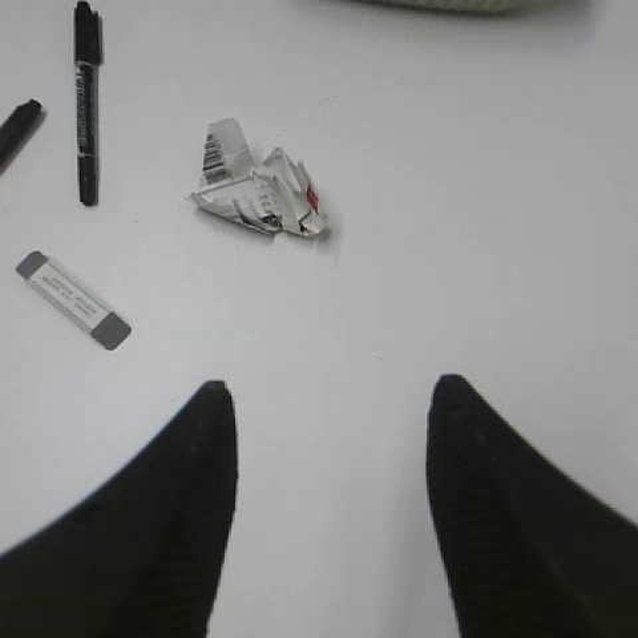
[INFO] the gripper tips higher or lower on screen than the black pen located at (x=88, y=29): lower
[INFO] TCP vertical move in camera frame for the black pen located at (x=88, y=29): up
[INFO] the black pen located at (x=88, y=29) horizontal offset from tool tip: 14 centimetres to the left
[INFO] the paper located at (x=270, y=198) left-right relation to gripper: left
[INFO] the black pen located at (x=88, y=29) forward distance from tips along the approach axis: 31 centimetres
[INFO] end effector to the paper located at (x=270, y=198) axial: 22 centimetres
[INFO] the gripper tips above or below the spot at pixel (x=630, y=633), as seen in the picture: above
